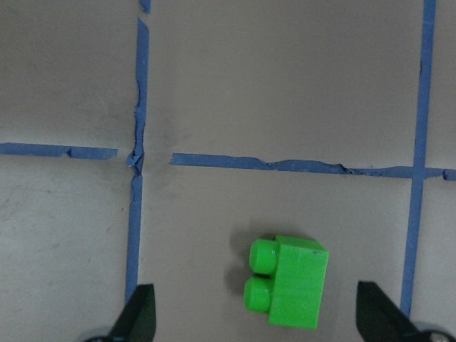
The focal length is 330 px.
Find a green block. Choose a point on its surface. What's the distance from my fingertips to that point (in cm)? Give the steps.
Where the fingertips would meet: at (253, 290), depth ≈ 16.0 cm
Green block: at (286, 292), depth ≈ 25.2 cm
Forward = object depth - fingertip depth = 25.2 - 16.0 = 9.2 cm
Right of the fingertips ≈ 3.1 cm
Down from the fingertips ≈ 3.5 cm
Distance = √(forward² + right² + down²) = √(9.2² + 3.1² + 3.5²) = 10.3 cm
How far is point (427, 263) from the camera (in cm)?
28.9
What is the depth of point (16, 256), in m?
0.284
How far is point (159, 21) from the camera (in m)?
0.276
